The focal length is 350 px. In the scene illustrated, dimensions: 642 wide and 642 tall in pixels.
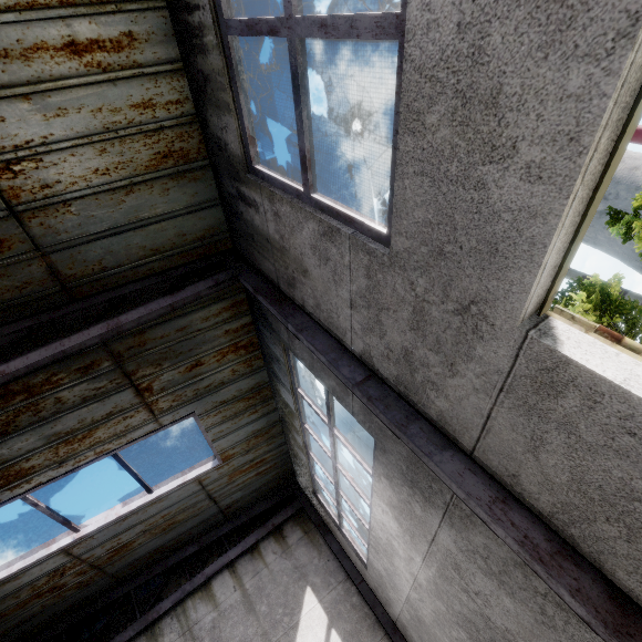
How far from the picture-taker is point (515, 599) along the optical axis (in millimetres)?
2970

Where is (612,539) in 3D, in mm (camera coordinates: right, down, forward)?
(1553, 1166, 1862)

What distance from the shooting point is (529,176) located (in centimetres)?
143

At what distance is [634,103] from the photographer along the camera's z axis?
121 centimetres

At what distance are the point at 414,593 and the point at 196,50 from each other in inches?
296

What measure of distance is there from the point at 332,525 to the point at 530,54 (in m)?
9.53

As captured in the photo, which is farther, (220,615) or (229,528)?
(229,528)

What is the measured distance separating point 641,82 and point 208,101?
355 centimetres

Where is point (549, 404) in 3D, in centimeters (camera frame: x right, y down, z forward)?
(118, 43, 182)

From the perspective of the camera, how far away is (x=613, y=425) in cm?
159

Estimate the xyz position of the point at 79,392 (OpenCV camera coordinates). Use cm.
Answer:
(-357, 106, 518)

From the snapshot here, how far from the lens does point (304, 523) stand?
31.5 ft

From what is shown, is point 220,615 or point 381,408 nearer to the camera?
point 381,408

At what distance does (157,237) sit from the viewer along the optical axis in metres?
4.55

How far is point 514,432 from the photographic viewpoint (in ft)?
6.94

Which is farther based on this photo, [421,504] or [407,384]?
[421,504]

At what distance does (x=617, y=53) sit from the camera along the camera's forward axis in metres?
1.08

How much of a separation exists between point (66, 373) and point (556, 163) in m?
5.86

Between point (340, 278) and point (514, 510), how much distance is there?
2.08 metres

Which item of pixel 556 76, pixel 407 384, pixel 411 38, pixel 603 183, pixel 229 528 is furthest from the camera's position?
pixel 229 528

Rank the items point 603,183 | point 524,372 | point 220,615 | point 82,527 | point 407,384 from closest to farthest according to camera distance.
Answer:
point 603,183
point 524,372
point 407,384
point 82,527
point 220,615

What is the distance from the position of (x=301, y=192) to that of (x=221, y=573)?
32.1ft

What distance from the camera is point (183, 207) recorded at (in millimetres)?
4501
